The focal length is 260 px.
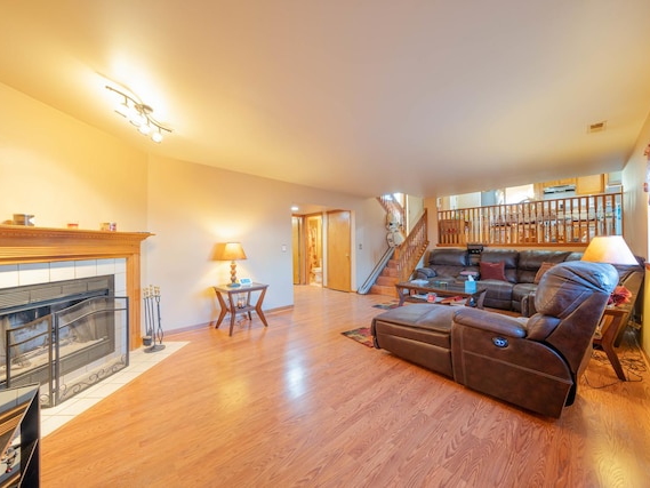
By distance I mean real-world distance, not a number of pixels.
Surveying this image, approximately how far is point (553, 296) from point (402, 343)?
130 centimetres

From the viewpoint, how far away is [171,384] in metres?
2.34

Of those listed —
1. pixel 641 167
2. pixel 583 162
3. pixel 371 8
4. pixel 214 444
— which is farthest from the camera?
pixel 583 162

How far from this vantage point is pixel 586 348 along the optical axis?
63.5 inches

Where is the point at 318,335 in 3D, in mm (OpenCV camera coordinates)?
(-85, 1201, 3468)

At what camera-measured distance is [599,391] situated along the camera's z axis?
2006 millimetres

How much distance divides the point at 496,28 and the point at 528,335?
1.89 m

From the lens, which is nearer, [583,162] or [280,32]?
[280,32]

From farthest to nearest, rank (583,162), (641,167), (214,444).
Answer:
(583,162) > (641,167) > (214,444)

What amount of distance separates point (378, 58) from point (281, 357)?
9.07 ft

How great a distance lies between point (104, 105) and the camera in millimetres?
2282

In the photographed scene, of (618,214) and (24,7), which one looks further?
(618,214)

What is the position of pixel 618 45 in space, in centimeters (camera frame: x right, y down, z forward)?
(173, -117, 149)

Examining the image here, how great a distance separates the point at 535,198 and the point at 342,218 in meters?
5.91

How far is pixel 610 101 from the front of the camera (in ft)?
6.87

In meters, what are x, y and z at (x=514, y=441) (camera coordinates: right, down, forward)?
(1.13, 1.18, 1.53)

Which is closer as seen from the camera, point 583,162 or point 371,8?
point 371,8

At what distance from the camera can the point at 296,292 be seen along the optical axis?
21.9 feet

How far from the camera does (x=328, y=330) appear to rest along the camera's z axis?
3647 mm

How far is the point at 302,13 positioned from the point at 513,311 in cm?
483

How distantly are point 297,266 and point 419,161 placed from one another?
5092mm

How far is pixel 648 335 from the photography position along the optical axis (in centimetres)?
240

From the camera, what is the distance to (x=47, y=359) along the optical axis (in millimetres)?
2318
